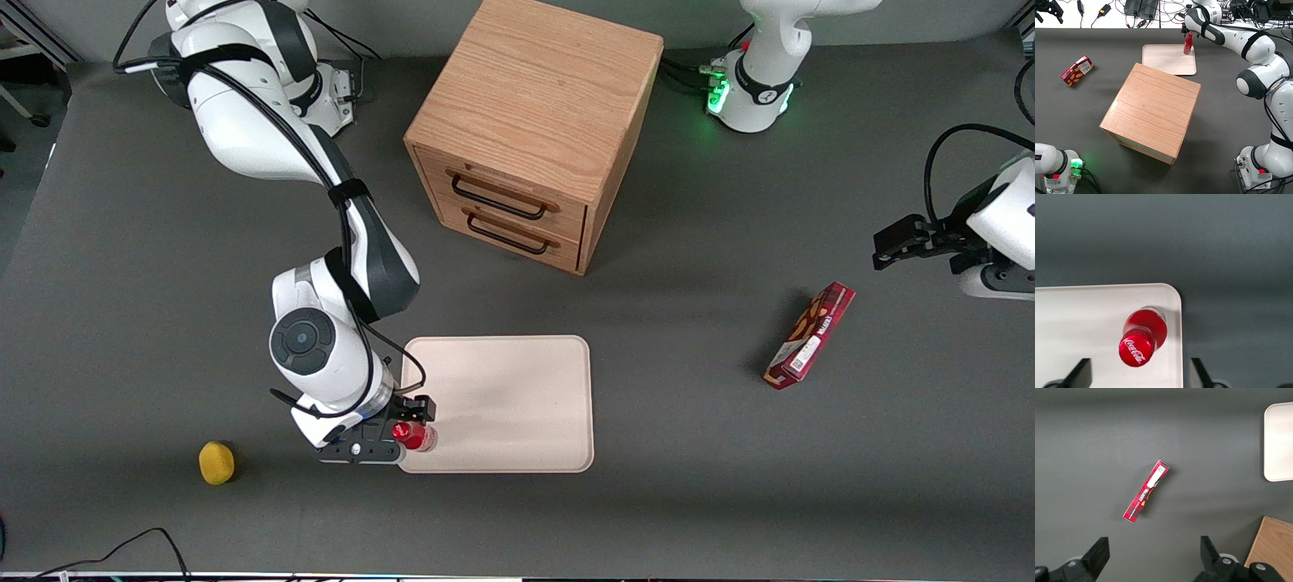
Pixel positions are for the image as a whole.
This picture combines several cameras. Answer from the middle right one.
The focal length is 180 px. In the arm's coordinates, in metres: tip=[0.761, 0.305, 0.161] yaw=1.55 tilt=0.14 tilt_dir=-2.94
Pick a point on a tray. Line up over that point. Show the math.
Tray: at (1052, 328)
Where the gripper would land: (1138, 362)
Offset right in the image: about -0.173 m
Offset up in the image: about 0.005 m
Image right, in the arm's axes = (cos(yaw), sin(yaw)) = (cos(1.55), sin(1.55)) = (0.021, 1.000)
Image up, in the arm's axes = (-sin(yaw), cos(yaw)) = (-1.000, 0.021)
Move = offset right * image right + offset up * image up = -0.173 * (0.021, 1.000) + 0.005 * (-1.000, 0.021) = (-0.009, -0.173) m
Target = tip + move = (0.761, 0.305) + (-0.009, -0.173) = (0.752, 0.132) m
Length of the move = sqrt((-0.009)^2 + (-0.173)^2) = 0.173 m
Already lined up (within 0.02 m)? 0.173 >= 0.02, so no
